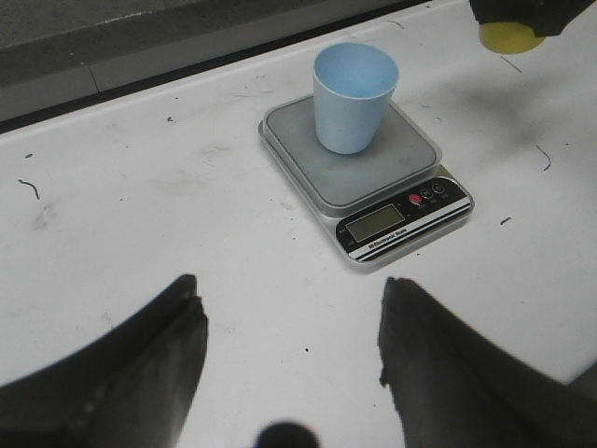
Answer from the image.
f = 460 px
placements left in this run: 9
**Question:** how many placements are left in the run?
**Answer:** 9 placements

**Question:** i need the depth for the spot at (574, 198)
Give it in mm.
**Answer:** 478 mm.

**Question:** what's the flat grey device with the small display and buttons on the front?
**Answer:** a digital scale

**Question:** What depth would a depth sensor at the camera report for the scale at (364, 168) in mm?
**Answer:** 440 mm.

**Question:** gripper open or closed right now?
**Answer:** open

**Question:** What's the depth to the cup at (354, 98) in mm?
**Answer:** 374 mm.

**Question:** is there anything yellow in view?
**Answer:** yes, at the top right

